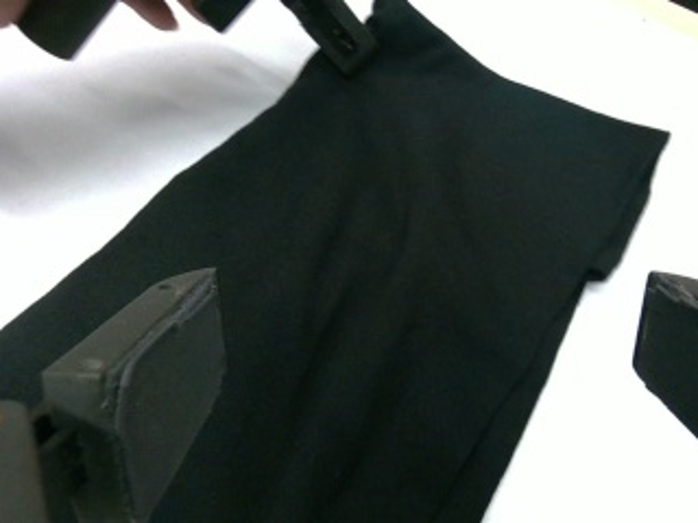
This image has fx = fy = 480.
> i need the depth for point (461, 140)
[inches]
9.8
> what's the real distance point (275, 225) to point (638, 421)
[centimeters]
17.4
